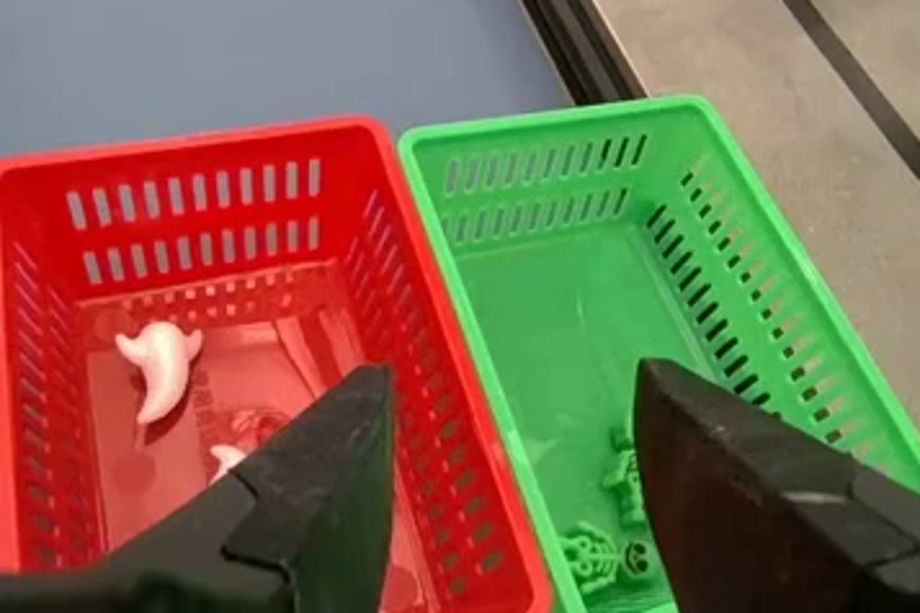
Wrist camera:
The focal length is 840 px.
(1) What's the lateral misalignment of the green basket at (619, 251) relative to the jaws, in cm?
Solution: 6.0cm to the right
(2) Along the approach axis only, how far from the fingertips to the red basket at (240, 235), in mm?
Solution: 162mm
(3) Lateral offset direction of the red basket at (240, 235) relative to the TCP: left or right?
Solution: left
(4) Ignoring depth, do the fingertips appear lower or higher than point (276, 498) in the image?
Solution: higher
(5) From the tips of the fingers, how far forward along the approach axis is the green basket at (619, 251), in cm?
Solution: 20.0cm
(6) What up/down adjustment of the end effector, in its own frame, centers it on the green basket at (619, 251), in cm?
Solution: 4.6cm down
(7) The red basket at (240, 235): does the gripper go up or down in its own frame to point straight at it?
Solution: down
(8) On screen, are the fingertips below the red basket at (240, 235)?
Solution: yes
